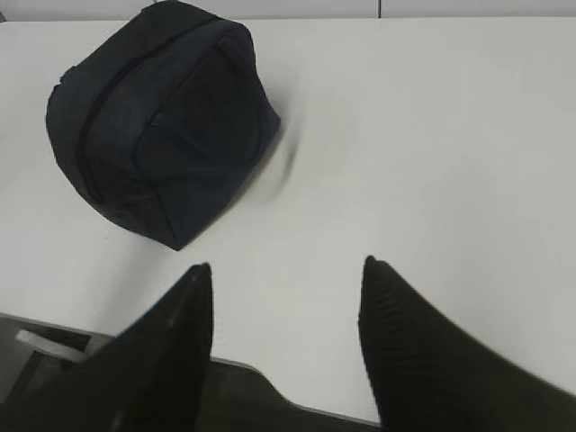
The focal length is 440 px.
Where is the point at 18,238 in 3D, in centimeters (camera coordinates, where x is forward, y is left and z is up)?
(56.0, 34.1, -5.0)

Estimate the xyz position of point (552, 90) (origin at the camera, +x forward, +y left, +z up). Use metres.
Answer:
(0.581, -0.342, 0.142)

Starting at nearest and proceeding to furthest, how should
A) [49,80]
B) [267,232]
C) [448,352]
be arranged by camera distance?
[448,352] → [267,232] → [49,80]

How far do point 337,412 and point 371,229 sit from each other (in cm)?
19.2

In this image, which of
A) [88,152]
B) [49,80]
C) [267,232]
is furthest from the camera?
[49,80]

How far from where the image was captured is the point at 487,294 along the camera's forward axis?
1.406ft

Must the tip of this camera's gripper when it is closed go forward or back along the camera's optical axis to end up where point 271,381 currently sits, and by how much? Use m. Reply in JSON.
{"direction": "forward", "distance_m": 0.289}

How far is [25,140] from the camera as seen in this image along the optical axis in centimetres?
67.9

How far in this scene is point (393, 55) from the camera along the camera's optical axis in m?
0.675

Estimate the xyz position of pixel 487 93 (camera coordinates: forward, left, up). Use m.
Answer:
(0.596, -0.264, 0.142)

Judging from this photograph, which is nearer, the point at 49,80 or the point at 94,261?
the point at 94,261

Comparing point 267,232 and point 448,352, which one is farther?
point 267,232

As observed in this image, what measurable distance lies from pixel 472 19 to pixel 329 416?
62.1 centimetres

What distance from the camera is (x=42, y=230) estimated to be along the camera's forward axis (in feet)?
1.845

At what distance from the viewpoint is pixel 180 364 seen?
89 mm

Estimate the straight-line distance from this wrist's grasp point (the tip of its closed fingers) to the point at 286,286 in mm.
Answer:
351

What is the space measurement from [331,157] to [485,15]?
1.221 ft

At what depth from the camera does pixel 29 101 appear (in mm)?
741

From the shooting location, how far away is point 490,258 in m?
0.451

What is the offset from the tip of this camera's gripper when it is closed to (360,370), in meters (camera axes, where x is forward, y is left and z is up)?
(0.282, -0.065, -0.130)

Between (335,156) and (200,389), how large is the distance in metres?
0.479

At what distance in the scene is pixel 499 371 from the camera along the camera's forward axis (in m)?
0.071

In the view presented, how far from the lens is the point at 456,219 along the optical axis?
48.5cm

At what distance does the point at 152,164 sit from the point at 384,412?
34.4 centimetres

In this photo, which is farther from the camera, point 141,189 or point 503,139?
point 503,139

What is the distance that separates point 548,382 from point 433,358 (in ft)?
1.245

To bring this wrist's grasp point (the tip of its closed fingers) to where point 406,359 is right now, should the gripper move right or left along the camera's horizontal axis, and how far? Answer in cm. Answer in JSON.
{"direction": "right", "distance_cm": 2.3}
